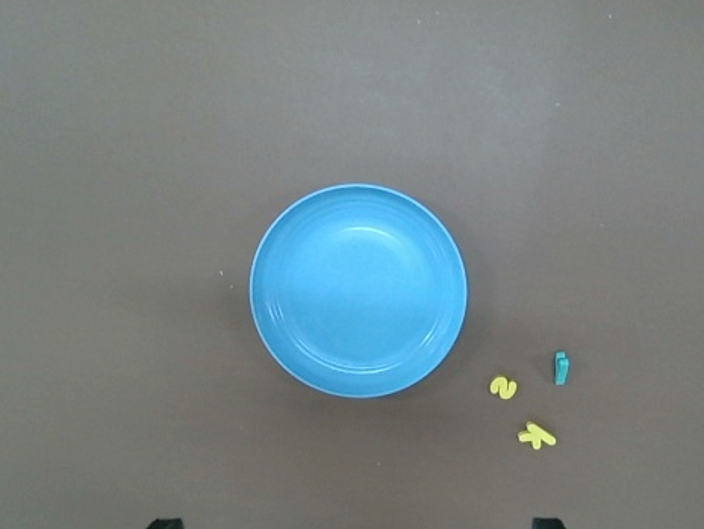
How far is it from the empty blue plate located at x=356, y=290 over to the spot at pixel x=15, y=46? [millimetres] About 376 millimetres
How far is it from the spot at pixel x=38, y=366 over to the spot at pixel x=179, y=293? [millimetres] About 165 millimetres
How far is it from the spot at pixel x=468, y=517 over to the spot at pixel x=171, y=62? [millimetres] About 525 millimetres
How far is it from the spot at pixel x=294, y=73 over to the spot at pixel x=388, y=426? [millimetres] About 345 millimetres
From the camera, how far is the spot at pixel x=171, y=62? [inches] About 21.8 inches
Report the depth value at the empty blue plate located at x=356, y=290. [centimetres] About 55.7 centimetres
